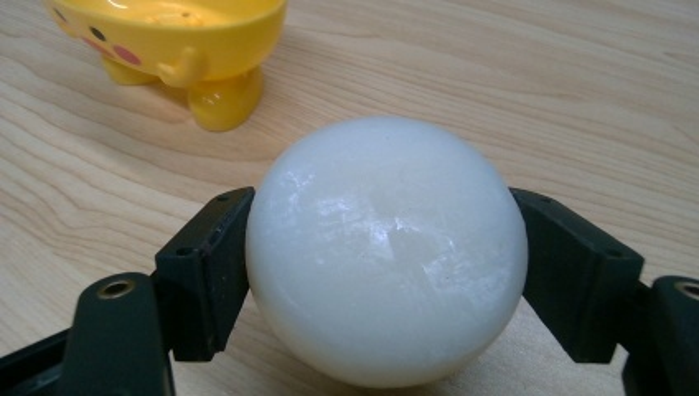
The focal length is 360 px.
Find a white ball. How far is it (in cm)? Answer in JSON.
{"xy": [386, 251], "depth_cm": 7.1}
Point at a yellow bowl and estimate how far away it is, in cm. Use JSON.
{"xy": [193, 43], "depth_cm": 12.1}
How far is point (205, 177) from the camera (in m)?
0.154
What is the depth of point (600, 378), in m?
0.115
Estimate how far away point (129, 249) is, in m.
0.136
